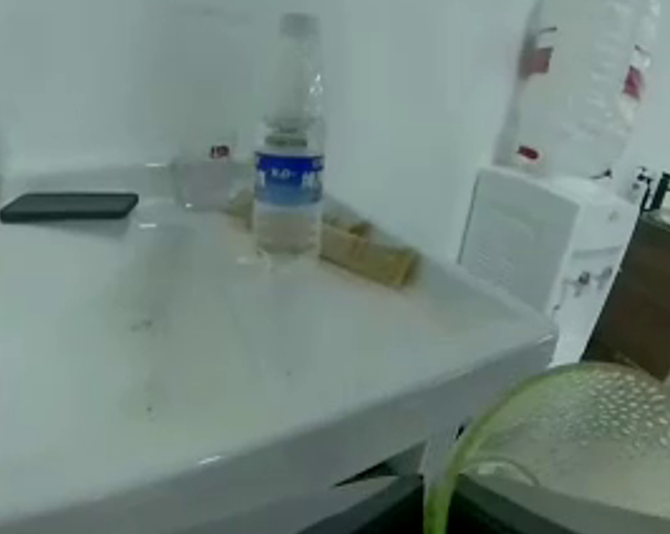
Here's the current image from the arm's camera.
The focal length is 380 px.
(1) At which pixel can you see the translucent yellow-green bowl, and how far away, in mm?
Solution: column 598, row 452, 104 millimetres
